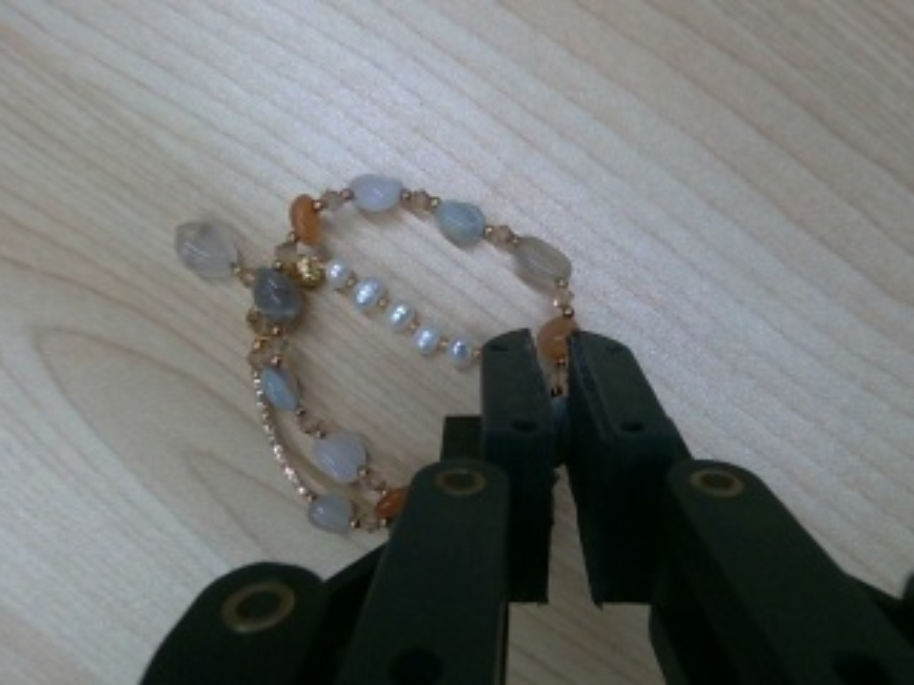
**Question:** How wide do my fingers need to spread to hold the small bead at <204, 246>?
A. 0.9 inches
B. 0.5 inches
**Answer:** B. 0.5 inches

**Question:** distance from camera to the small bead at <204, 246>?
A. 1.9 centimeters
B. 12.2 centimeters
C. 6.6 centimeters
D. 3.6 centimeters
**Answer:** B. 12.2 centimeters

